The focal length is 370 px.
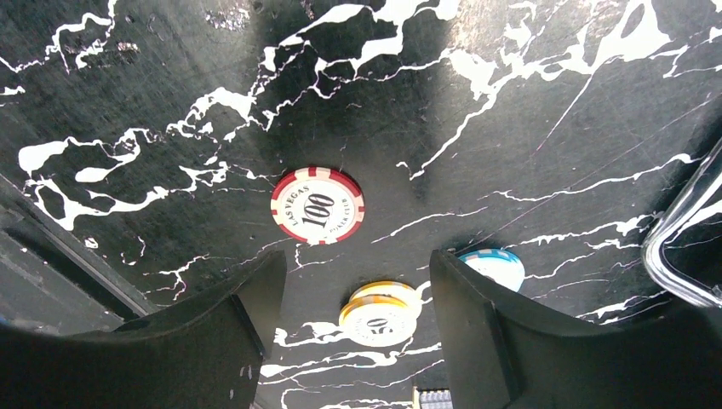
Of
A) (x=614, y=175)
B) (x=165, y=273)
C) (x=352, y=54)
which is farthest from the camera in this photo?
(x=165, y=273)

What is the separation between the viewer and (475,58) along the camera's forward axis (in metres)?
0.123

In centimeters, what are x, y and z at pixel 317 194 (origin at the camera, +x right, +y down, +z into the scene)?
(-1.8, -0.5, 14.9)

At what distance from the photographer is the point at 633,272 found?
0.622 feet

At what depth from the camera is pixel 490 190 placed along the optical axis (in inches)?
6.18

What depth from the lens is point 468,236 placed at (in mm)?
173

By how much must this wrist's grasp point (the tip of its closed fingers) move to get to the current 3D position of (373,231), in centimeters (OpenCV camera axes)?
(0.7, -0.8, 2.2)

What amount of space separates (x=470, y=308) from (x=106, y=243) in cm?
17.2

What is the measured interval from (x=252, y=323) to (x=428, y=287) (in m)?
0.115

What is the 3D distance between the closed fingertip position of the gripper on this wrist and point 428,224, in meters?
0.040

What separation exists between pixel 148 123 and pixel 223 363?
0.099 m

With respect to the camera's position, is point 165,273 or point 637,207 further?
point 165,273

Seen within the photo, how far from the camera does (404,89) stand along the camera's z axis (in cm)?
12.9

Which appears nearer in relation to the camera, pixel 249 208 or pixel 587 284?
pixel 249 208

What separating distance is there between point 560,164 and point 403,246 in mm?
76

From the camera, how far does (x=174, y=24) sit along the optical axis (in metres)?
0.116

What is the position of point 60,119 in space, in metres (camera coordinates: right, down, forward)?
(-0.112, -0.033, 0.136)

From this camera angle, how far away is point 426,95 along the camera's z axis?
13.1 centimetres

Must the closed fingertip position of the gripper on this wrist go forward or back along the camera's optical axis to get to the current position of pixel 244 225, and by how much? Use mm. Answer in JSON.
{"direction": "forward", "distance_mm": 19}

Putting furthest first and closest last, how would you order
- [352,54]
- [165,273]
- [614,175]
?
[165,273], [614,175], [352,54]

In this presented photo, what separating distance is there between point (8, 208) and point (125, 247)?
1.97 inches

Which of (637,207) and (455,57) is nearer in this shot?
(455,57)

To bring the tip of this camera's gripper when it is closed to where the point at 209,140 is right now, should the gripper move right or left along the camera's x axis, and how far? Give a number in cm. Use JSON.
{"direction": "left", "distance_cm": 5.7}

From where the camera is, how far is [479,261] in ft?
0.560

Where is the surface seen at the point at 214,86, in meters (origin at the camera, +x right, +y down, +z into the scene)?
(-0.051, -0.043, 0.128)

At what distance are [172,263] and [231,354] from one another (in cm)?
11.6

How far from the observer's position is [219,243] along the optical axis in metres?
0.175
